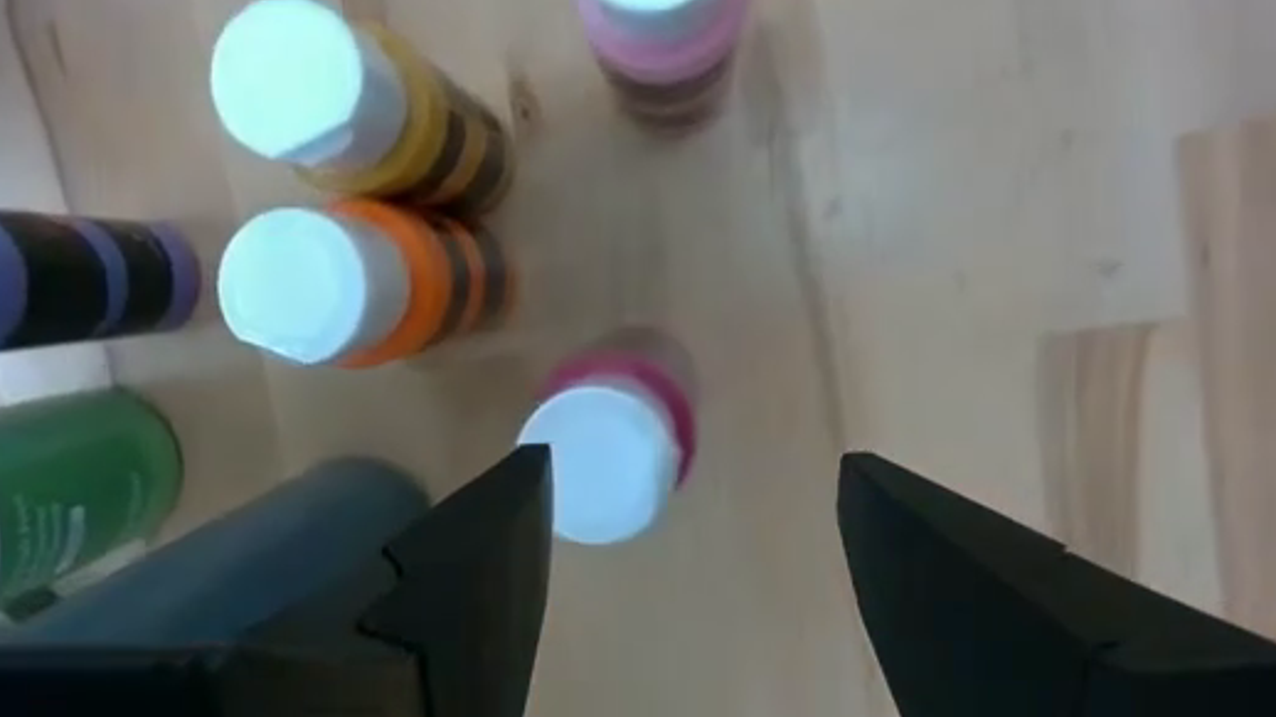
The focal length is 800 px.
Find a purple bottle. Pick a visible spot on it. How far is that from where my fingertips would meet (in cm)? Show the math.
Where the fingertips would meet: at (699, 482), depth ≈ 11.0 cm
Purple bottle: at (62, 277), depth ≈ 18.6 cm
Forward = object depth - fingertip depth = 18.6 - 11.0 = 7.6 cm
Right of the fingertips ≈ -14.2 cm
Down from the fingertips ≈ -3.4 cm
Total distance = sqrt(forward^2 + right^2 + down^2) = sqrt(7.6^2 + (-14.2)^2 + (-3.4)^2) = 16.5 cm
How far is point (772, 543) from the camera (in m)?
0.232
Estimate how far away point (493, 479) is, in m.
0.094
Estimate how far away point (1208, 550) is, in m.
0.222
